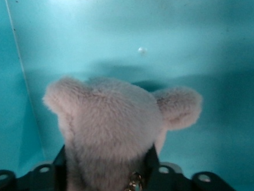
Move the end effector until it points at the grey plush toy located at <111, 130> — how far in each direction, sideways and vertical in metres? 0.003 right, 0.030 up
